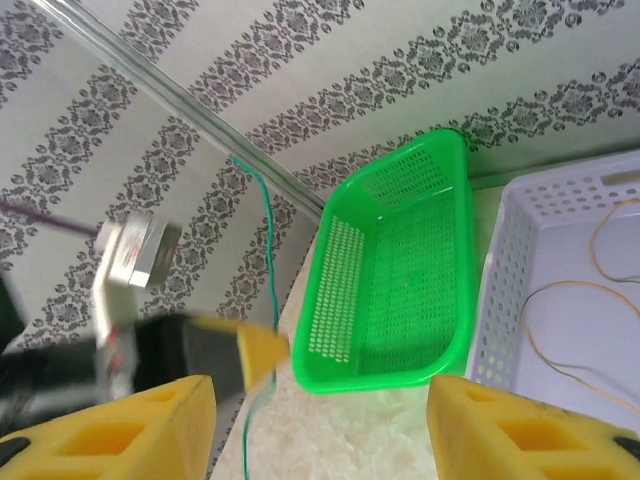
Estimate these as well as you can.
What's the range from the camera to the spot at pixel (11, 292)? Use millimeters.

~227 millimeters.

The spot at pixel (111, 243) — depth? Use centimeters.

~23.2 centimeters.

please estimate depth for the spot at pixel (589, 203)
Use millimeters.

~438 millimeters.

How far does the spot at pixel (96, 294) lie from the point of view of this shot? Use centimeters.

~22.5 centimeters.

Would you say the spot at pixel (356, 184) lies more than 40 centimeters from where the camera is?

Yes.

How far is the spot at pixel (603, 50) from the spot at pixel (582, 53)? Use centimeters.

~1.8 centimeters.

